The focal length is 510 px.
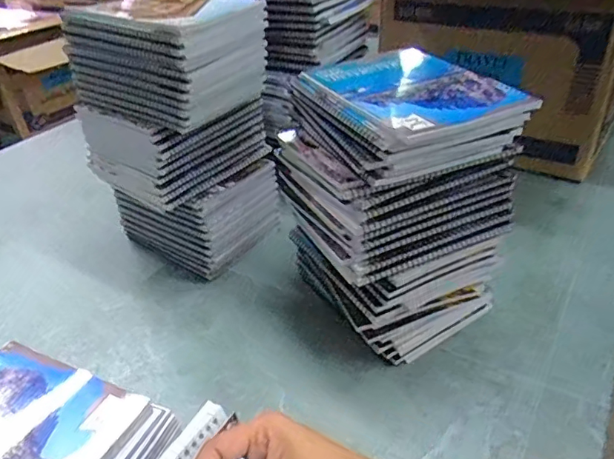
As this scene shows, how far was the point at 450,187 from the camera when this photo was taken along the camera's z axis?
0.512 meters

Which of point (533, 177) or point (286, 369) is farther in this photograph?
point (533, 177)

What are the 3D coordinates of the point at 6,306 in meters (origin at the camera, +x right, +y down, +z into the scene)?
(-0.402, 0.104, 0.679)

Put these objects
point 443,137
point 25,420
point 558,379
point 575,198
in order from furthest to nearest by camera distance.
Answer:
point 575,198 > point 558,379 > point 25,420 > point 443,137

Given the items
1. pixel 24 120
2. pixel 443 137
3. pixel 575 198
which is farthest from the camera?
pixel 24 120

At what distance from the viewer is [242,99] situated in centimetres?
70.3

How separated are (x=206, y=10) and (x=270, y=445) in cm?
53.4

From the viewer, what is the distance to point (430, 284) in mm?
546

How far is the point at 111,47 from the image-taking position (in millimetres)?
584

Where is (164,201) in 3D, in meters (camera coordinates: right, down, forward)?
(-0.180, -0.035, 0.641)

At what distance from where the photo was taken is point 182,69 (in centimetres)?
54.1

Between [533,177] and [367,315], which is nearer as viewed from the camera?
[367,315]

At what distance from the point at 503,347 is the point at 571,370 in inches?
2.92

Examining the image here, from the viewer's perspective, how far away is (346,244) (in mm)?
499

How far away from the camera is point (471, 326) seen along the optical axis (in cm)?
62.1

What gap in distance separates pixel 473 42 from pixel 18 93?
1.599 meters

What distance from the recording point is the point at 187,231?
2.223 feet

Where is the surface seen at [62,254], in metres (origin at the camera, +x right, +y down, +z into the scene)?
(-0.371, 0.038, 0.770)

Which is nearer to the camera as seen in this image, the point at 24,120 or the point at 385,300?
the point at 385,300

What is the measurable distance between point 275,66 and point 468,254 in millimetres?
413

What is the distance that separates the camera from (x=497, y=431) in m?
0.506

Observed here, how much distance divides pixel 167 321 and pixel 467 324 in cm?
37.5

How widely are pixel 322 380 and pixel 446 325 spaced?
166 mm
